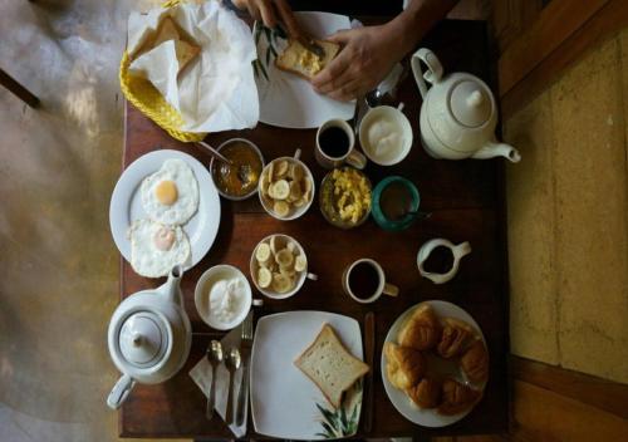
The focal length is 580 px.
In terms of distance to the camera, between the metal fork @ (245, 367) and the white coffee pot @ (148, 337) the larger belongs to the metal fork.
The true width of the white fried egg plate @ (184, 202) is 0.18 m.
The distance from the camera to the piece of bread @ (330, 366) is 0.95 m.
